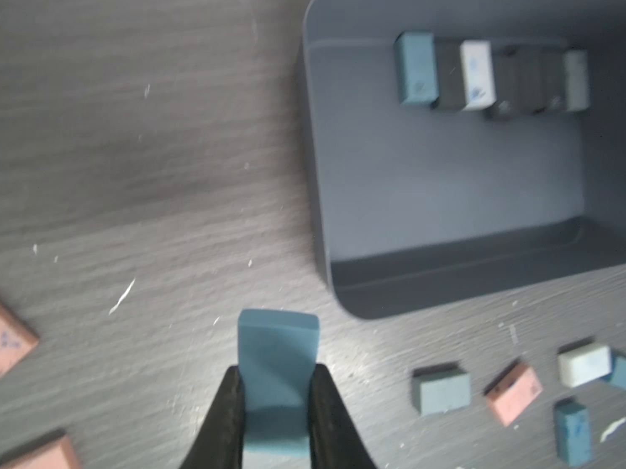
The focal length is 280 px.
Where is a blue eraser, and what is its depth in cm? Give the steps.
Position in the image: (414, 46)
Edge pixels: (397, 70), (435, 66)
Span in pixels = sqrt((435 - 397)^2 + (70 - 66)^2) = 38 px
True span: about 2.9 cm
Distance = focal length * true span / span in pixels = 280 * 2.9 / 38 = 21.4 cm
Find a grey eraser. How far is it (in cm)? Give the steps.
Position in the image: (442, 390)
Edge pixels: (412, 397), (470, 386)
Span in pixels = sqrt((470 - 412)^2 + (397 - 386)^2) = 59 px
True span: about 4.8 cm
Distance = focal length * true span / span in pixels = 280 * 4.8 / 59 = 22.8 cm
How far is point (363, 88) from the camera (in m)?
0.209
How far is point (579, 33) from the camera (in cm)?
22.8
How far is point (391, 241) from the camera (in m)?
0.216
